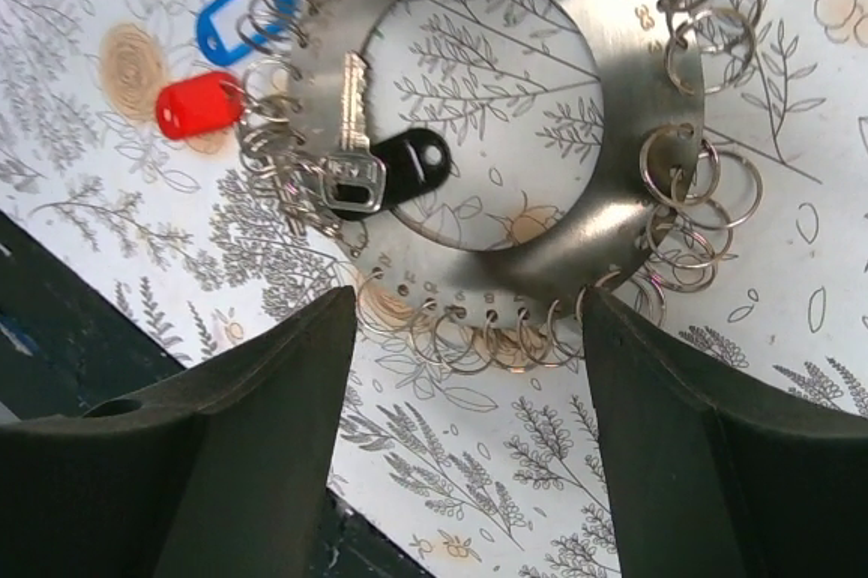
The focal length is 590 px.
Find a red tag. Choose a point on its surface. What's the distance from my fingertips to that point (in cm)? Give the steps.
Where the fingertips would meet: at (466, 300), depth ≈ 14.9 cm
Red tag: at (195, 105), depth ≈ 22.5 cm
Forward = object depth - fingertip depth = 22.5 - 14.9 = 7.6 cm
Right of the fingertips ≈ -10.4 cm
Down from the fingertips ≈ -6.4 cm
Distance = √(forward² + right² + down²) = √(7.6² + (-10.4)² + (-6.4)²) = 14.4 cm
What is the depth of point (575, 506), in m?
0.21
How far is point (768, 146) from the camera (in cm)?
15.6
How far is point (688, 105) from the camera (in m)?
0.16
